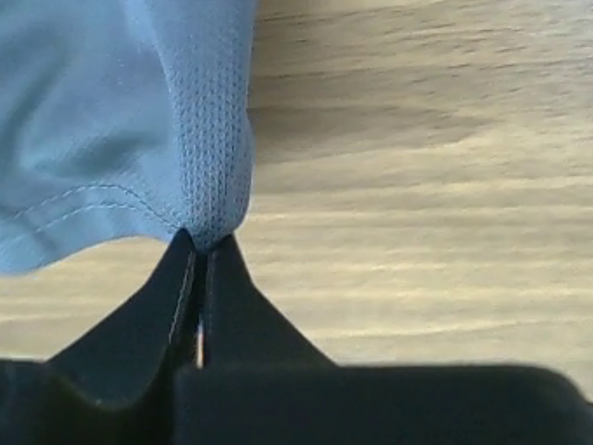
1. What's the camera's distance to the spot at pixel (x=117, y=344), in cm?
around 9 cm
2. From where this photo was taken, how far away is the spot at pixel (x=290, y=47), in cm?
around 15 cm
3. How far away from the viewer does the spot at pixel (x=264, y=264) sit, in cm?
around 20 cm
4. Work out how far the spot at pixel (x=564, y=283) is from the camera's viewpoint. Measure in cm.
around 19 cm
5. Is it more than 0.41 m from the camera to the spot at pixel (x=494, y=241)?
no
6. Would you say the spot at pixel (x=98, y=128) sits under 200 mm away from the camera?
yes
